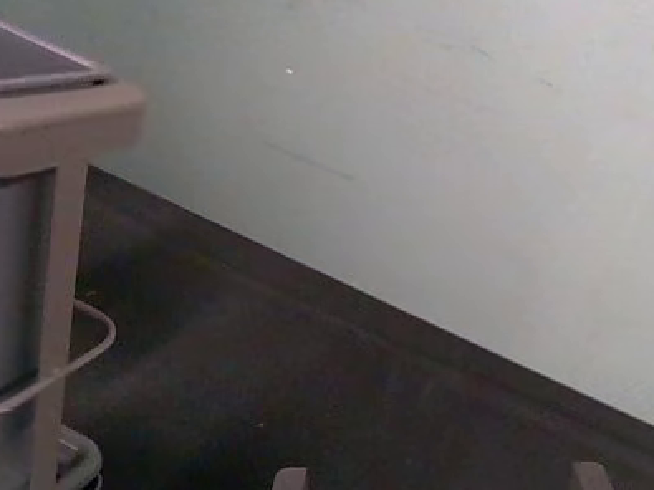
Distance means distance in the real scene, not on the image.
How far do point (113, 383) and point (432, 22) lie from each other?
476 millimetres

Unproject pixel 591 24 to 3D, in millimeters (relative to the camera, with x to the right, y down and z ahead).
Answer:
(245, -206, 581)

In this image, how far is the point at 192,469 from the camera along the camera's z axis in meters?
0.295

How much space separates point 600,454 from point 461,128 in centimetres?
39.2

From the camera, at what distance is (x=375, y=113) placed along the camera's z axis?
697 mm

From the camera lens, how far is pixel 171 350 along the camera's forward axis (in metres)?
0.348

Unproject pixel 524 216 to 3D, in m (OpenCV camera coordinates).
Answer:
(0.207, -0.031, 0.669)

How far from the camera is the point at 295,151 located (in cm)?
75.1

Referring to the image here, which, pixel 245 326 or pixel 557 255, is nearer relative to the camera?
pixel 245 326

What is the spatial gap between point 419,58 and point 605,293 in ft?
1.025

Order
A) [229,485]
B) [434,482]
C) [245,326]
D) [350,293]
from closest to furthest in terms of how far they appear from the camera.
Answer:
[229,485] → [434,482] → [245,326] → [350,293]

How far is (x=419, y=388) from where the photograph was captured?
366mm

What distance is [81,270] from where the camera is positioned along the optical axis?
1.262 ft

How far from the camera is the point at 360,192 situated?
0.736 m

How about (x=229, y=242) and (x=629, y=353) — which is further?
(x=629, y=353)

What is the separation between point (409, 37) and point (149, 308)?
417 millimetres

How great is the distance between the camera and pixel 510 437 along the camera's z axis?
35.1 centimetres

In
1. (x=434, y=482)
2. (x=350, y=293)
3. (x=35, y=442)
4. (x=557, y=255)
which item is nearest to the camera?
(x=35, y=442)

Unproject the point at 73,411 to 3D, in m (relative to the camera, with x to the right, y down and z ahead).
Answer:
(-0.115, 0.076, 0.310)

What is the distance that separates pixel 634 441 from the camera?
0.369 meters

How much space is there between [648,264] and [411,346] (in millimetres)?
367

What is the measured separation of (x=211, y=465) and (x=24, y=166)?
0.192m

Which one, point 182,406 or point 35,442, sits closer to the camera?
point 35,442
